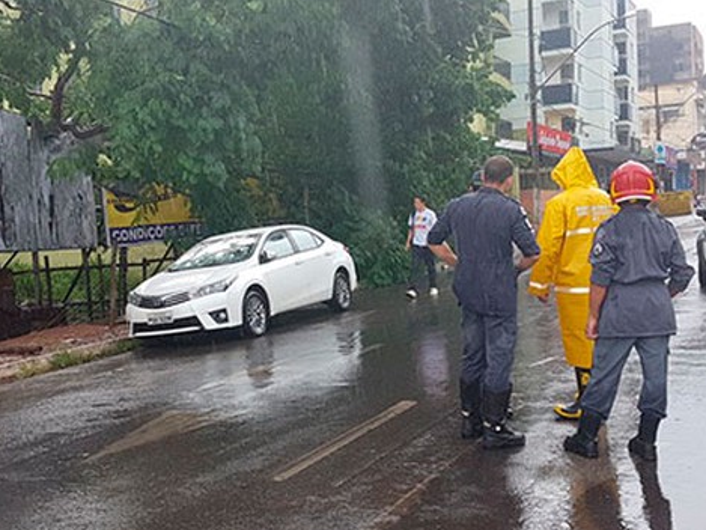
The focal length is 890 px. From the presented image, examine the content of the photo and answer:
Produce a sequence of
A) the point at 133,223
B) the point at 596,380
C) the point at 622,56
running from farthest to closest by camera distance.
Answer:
the point at 622,56 → the point at 133,223 → the point at 596,380

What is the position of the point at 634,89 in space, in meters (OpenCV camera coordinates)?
(21.57, -13.44, 67.32)

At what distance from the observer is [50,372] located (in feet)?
35.8

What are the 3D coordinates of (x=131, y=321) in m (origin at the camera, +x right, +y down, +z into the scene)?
(-3.00, 0.76, 12.15)

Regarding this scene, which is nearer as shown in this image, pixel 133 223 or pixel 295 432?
pixel 295 432

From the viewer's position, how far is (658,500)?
4.81 metres

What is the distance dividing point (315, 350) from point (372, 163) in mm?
10270

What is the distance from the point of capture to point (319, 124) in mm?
19996

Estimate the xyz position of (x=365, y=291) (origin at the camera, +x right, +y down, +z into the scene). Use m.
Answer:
(0.26, 0.56, 18.84)

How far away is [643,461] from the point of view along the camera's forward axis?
5.49 m

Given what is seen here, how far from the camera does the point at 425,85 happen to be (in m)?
19.8

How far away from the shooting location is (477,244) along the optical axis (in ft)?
19.4

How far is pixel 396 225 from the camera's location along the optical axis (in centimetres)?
2131

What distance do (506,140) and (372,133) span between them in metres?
19.3

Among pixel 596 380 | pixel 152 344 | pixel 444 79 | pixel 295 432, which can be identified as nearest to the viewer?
pixel 596 380

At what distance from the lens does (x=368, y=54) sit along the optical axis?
1832 cm

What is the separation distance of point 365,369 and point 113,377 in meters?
2.99

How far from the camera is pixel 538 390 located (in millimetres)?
7662

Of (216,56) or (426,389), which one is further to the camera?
(216,56)

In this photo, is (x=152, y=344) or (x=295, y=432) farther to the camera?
(x=152, y=344)

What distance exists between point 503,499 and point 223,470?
194cm

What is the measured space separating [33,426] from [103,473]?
1.94m

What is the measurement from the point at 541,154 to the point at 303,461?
33.6 metres
